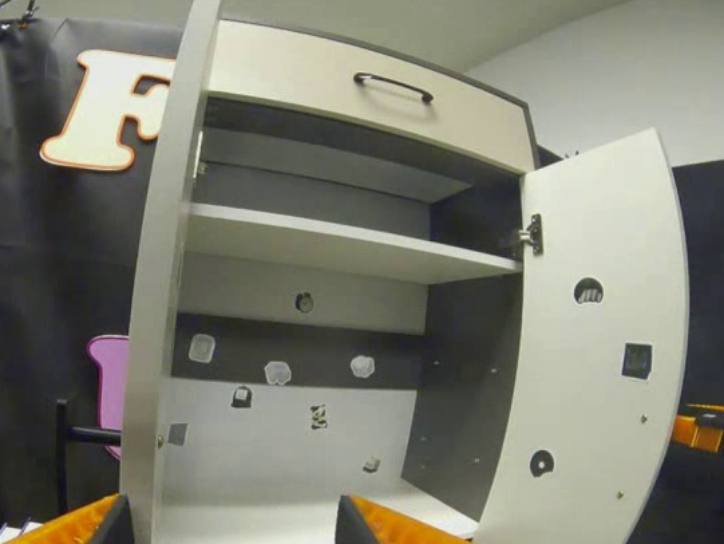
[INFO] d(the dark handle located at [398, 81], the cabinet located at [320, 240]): 27.6 cm.
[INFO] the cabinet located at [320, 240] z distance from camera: 52.5 cm.
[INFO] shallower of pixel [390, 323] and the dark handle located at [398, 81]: The dark handle located at [398, 81].
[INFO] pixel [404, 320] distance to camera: 78.8 cm.
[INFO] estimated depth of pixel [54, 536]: 7.7 cm.
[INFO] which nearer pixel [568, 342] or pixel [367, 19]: Pixel [568, 342].
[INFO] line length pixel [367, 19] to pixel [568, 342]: 210.1 cm.
